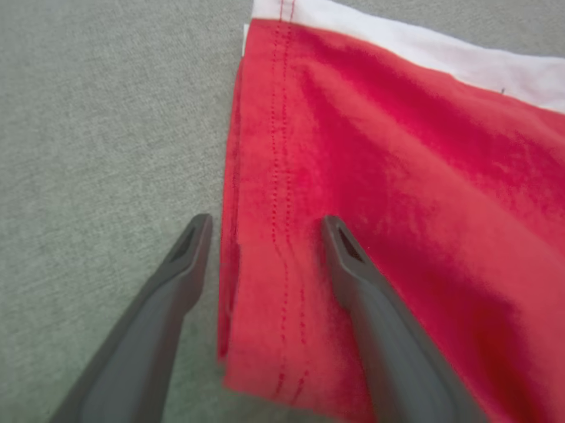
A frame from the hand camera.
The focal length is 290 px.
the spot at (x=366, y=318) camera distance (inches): 3
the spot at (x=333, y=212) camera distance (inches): 4
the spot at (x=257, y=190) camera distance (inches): 4
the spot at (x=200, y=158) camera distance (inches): 4
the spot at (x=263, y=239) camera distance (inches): 4
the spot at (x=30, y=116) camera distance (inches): 4
